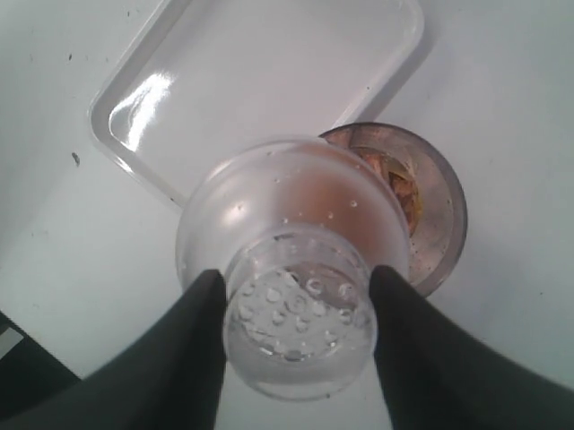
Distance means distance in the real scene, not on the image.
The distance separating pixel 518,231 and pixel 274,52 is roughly 22.9 centimeters.
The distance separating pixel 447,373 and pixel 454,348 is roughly 0.9 centimeters.
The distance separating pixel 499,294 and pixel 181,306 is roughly 30.2 centimeters.
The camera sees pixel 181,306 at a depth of 9.5 centimeters.
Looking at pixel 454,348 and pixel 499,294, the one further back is pixel 499,294.
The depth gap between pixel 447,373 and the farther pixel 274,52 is 27.9 centimeters.
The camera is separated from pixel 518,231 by 32.9 centimeters.
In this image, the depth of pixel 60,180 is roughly 37.2 centimeters.
